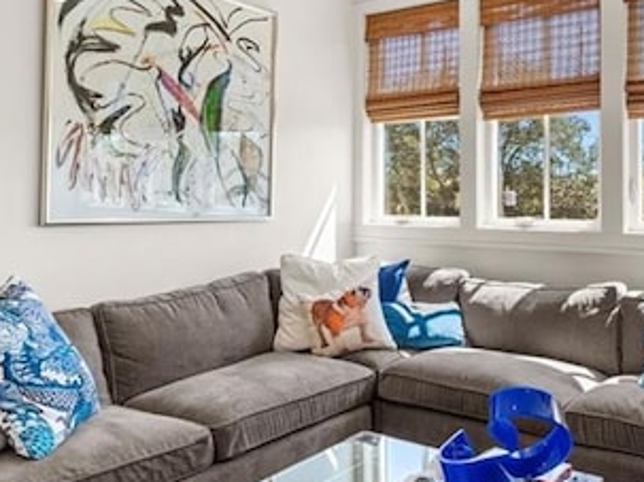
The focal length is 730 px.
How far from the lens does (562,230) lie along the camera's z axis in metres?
3.67

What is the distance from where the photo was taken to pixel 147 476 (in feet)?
7.61

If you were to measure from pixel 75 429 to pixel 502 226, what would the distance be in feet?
8.03

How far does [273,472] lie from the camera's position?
2736 mm

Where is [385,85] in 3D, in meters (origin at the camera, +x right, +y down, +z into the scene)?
(0.40, -0.94, 4.42)

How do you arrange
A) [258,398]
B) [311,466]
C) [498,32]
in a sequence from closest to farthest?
[311,466]
[258,398]
[498,32]

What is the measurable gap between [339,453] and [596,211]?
6.55 ft

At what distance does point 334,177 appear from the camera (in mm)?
4420

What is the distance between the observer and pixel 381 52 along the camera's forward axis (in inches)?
175

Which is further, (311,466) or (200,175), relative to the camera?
(200,175)

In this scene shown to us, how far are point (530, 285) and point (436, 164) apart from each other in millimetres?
1068

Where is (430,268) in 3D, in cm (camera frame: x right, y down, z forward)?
(60, 15, 398)

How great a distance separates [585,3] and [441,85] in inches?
36.5

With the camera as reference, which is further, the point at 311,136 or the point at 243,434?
the point at 311,136

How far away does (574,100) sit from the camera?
3600 mm

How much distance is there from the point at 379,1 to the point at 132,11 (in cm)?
164

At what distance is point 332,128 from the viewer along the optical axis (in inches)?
173

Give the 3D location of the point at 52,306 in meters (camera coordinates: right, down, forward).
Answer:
(-1.08, 0.27, 3.14)

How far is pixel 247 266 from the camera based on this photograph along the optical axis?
3924 mm

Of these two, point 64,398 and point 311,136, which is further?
point 311,136

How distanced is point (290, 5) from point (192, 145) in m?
1.08

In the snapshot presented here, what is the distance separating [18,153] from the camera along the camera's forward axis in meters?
3.03

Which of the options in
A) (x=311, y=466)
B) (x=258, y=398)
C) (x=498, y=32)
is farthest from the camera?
(x=498, y=32)
